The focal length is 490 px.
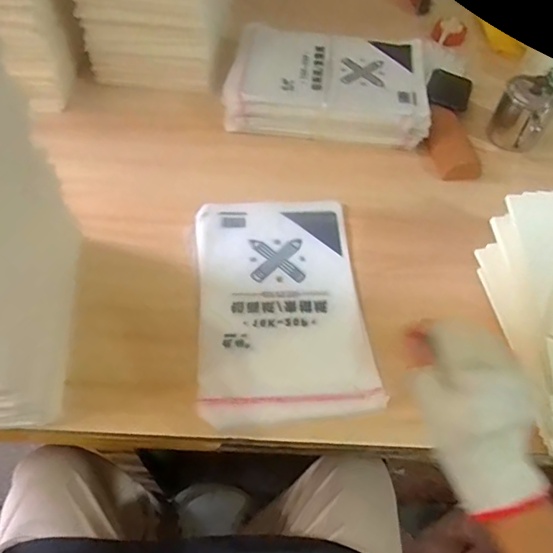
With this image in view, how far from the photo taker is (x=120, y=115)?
828 mm

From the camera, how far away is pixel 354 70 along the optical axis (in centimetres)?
81.4

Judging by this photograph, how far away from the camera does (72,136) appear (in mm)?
785

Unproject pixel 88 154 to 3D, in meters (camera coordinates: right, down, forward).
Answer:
(-0.294, -0.190, 0.769)

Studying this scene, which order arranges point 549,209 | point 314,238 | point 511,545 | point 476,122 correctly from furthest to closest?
1. point 476,122
2. point 314,238
3. point 549,209
4. point 511,545

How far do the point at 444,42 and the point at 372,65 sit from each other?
210 mm

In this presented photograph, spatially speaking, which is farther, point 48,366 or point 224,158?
point 224,158

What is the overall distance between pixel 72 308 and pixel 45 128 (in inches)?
13.25

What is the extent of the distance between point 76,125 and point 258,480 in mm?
843

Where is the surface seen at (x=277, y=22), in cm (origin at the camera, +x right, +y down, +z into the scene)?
(0.2, -48.9, 94.8)

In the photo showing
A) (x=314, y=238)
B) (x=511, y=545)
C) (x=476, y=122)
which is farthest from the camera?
(x=476, y=122)

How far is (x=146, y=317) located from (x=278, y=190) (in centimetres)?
29.5

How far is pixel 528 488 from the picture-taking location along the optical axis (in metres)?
0.340

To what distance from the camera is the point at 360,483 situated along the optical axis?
2.030 feet

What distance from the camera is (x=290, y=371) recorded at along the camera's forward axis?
0.589 m

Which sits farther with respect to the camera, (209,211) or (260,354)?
(209,211)

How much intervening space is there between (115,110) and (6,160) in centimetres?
46.4

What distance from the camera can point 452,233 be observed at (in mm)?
717

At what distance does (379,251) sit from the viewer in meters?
0.693

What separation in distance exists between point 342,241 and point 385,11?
61.2 centimetres

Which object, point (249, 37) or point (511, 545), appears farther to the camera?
point (249, 37)

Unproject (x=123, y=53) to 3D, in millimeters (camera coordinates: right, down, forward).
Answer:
(-244, -357, 787)

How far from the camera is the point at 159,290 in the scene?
0.629 meters
